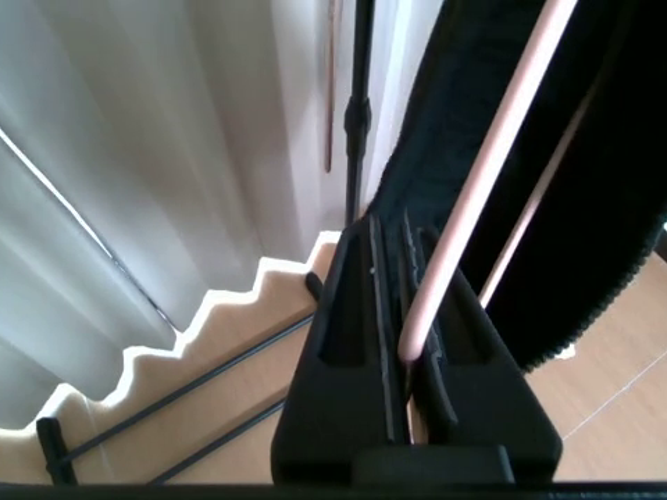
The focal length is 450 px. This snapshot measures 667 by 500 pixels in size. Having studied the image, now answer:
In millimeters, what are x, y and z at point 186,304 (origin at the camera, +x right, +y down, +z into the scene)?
(-394, 148, 1245)

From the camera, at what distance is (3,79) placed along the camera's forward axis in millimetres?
607

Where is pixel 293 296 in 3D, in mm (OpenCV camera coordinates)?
(-118, 138, 1362)

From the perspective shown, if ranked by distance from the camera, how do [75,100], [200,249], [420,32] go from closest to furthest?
1. [75,100]
2. [420,32]
3. [200,249]

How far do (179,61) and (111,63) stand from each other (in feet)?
0.318

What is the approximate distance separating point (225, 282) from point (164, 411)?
0.366 m

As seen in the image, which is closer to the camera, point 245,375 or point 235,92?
point 235,92

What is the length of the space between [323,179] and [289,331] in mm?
439

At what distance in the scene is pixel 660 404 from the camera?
1.173 meters

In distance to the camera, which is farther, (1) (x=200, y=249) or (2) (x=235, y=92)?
(1) (x=200, y=249)

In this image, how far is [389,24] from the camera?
2.775 ft

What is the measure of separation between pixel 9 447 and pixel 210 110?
99.5 cm

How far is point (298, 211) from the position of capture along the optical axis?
3.804 feet

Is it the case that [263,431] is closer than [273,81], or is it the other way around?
[273,81]

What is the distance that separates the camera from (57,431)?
46.08 inches

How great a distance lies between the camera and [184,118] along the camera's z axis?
81.2cm

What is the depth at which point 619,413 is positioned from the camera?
1.166 m

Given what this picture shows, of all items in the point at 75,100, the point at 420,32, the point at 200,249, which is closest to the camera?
the point at 75,100

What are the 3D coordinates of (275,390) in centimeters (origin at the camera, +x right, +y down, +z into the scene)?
(-15.3, 37.2, 121.0)

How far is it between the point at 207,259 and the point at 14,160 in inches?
20.99

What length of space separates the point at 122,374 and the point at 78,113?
31.19 inches

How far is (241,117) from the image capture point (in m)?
0.898

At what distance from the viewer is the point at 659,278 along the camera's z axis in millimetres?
1386
